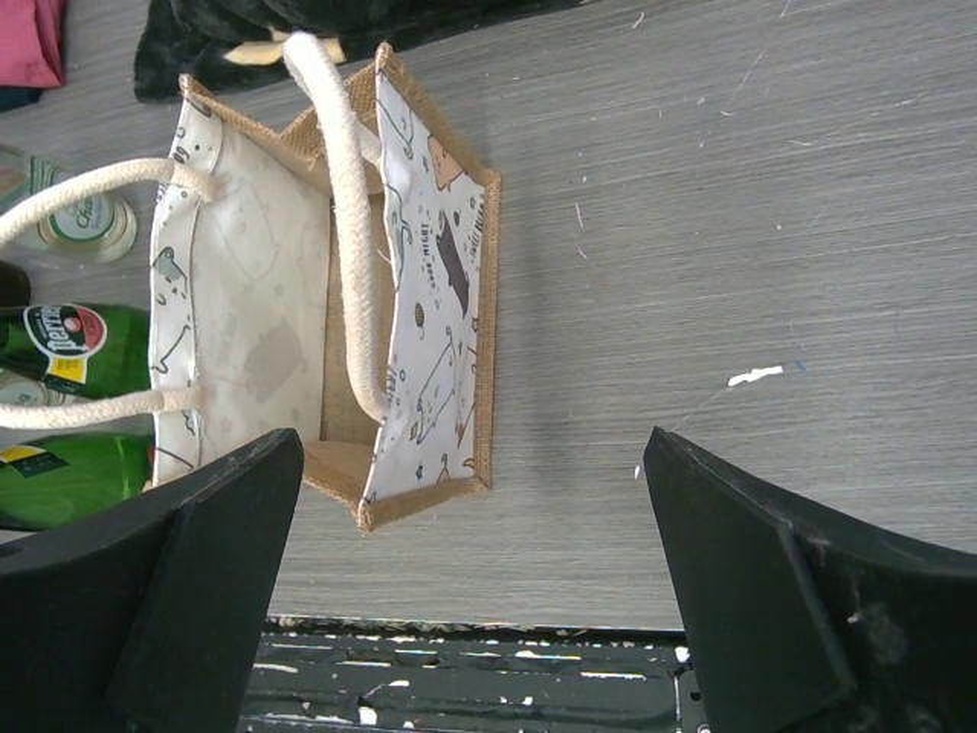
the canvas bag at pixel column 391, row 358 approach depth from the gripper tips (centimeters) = 9
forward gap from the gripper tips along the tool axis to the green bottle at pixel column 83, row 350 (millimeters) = 162
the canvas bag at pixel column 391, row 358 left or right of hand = left
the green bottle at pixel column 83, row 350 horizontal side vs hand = left
